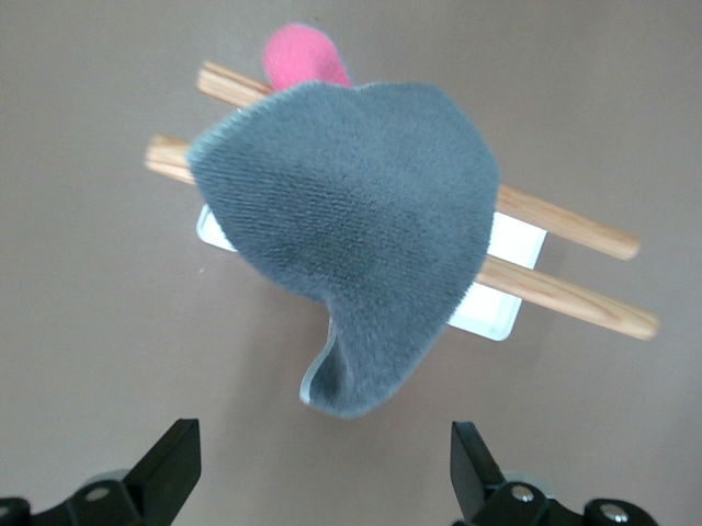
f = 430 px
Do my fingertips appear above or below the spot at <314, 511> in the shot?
above
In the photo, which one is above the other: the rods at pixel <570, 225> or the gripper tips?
the rods at pixel <570, 225>
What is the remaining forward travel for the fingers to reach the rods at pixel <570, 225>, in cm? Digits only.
6.0
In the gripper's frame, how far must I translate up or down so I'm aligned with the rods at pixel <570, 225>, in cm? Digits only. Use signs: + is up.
7.9
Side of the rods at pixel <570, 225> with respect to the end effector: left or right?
right
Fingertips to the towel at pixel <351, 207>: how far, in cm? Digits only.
9.0
